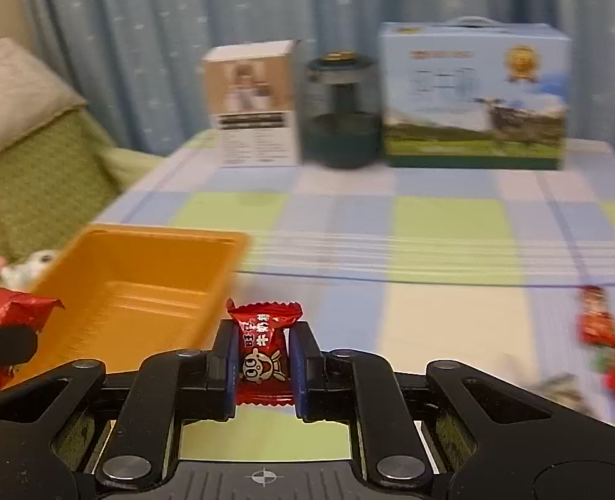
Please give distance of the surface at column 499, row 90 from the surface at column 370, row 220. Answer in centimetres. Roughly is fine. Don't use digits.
Twenty-seven centimetres.
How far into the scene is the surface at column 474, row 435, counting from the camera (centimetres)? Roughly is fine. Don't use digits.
Seven centimetres.
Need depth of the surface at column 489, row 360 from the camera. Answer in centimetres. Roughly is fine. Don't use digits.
Thirty-nine centimetres.
